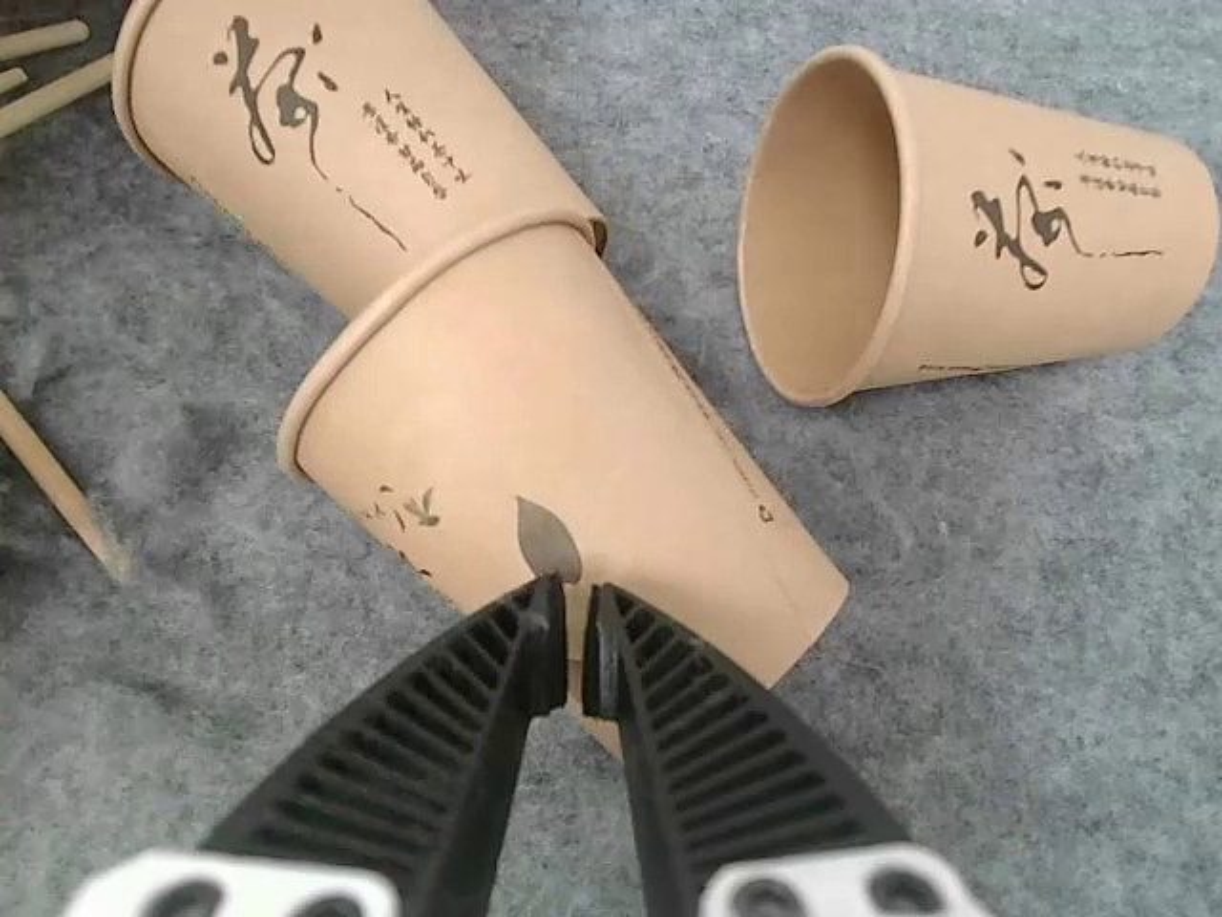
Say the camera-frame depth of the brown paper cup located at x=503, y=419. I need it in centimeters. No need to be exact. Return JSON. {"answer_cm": 15}
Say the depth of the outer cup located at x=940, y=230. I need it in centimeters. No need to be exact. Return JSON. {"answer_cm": 15}
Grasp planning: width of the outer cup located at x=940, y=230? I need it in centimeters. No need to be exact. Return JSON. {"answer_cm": 5}
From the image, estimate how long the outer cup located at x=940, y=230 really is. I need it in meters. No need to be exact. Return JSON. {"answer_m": 0.10}
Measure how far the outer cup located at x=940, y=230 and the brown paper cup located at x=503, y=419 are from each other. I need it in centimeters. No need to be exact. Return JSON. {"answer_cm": 8}
